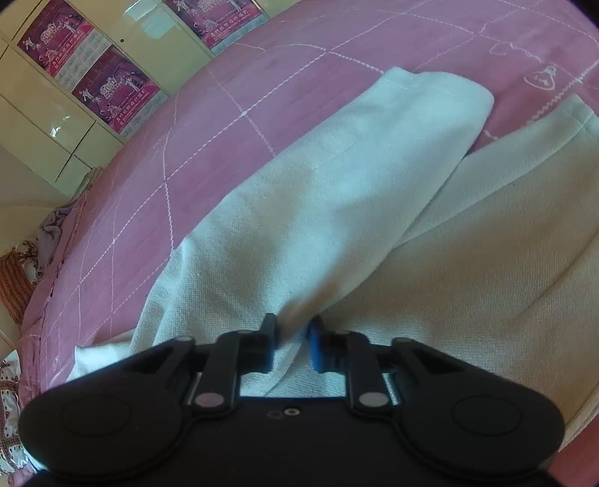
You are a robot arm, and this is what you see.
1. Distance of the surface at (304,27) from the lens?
19.3 inches
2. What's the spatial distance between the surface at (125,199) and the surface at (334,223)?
19.8 inches
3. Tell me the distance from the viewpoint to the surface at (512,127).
5.7 inches
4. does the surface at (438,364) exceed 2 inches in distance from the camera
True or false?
True
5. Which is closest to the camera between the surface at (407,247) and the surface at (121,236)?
The surface at (407,247)
